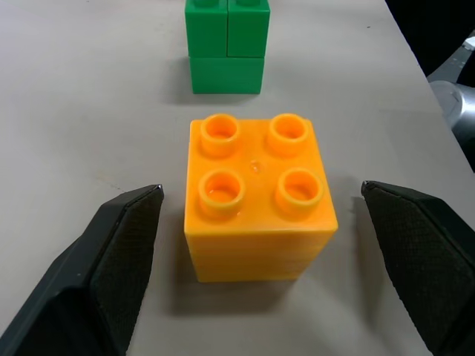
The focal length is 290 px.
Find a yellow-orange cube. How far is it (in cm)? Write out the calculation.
Pixel: (257, 197)
Edges: (185, 199), (330, 194)
Size in pixels = sqrt((330 - 185)^2 + (199 - 194)^2) = 145 px
Physical size ≈ 3.4 cm
Depth = focal length * physical size / size in pixels = 290 * 3.4 / 145 = 6.8 cm
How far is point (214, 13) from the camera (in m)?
0.109
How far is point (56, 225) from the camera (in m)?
0.097
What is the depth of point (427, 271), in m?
0.067
